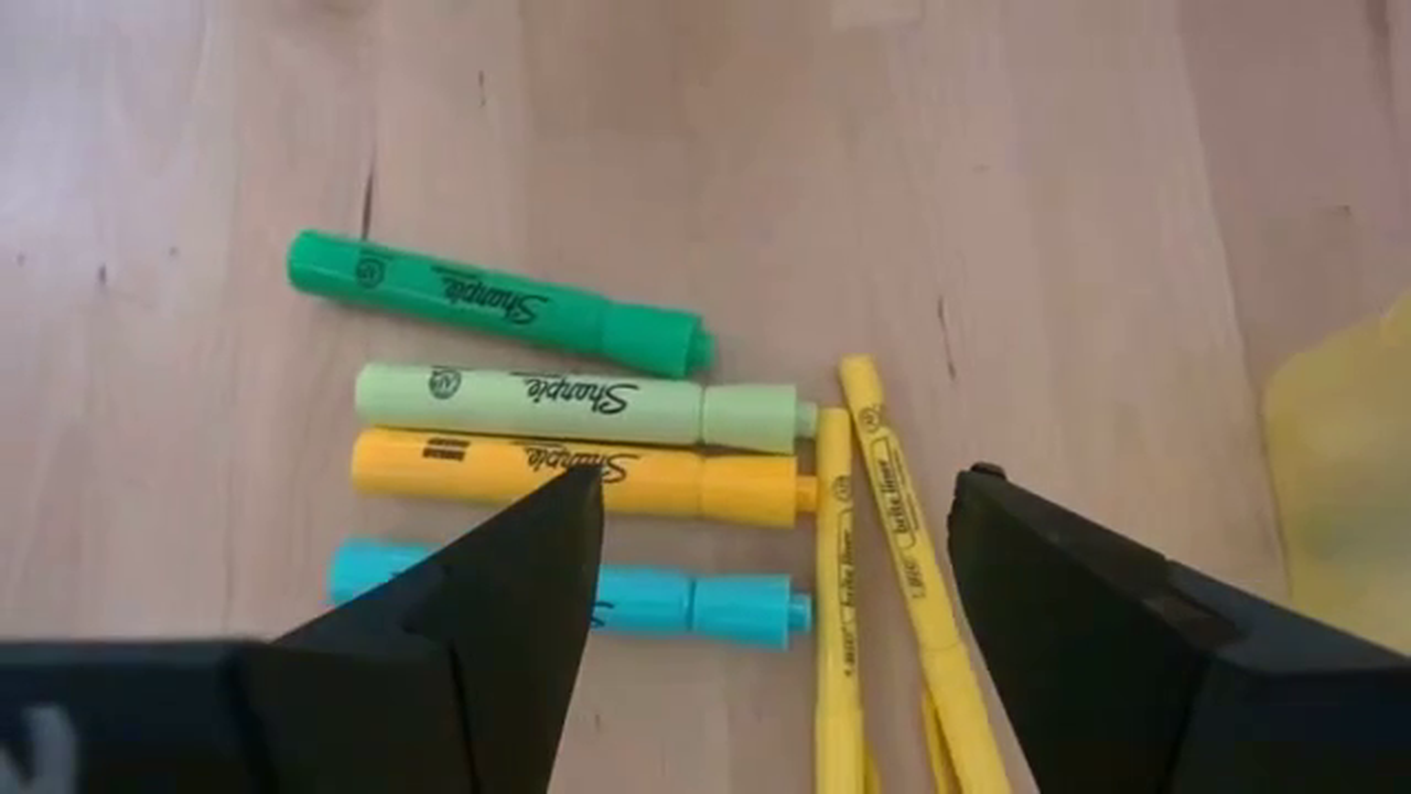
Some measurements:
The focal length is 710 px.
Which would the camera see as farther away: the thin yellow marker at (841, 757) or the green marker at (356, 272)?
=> The green marker is further away.
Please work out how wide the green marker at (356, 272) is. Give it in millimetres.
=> Best guess: 16 mm.
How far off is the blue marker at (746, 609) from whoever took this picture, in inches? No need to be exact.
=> Looks like 7 in.
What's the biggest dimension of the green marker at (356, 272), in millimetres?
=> 120 mm, roughly.
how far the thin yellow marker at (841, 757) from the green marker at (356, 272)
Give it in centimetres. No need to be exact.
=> About 18 cm.
